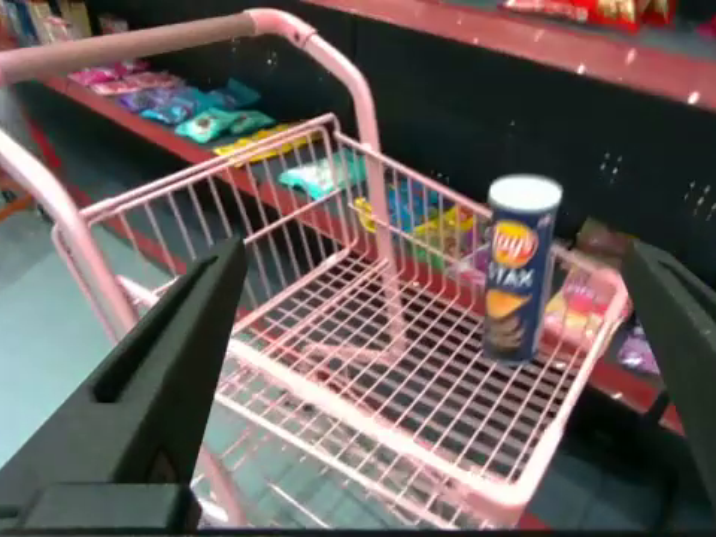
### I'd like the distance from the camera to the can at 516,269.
Approximately 481 millimetres.

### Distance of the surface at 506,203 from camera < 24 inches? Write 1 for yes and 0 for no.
1

